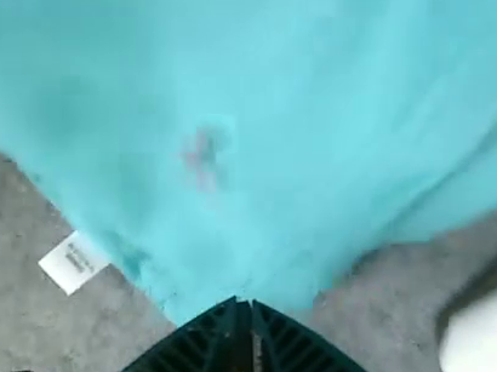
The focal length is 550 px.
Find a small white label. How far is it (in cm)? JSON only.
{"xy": [73, 262], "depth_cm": 20.5}
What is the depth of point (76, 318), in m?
0.22
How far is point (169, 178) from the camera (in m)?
0.18
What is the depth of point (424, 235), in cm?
18.0
